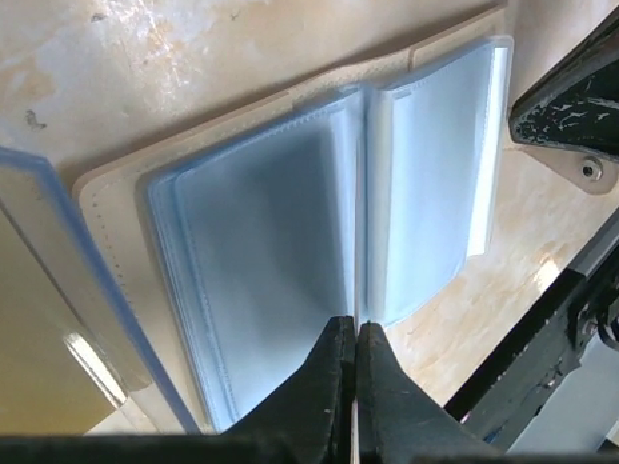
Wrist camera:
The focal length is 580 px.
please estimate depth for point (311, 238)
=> ~0.172 meters
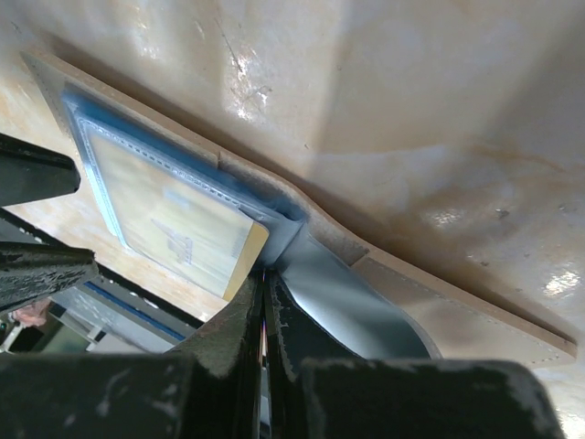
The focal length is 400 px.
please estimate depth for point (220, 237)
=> ~0.118 meters
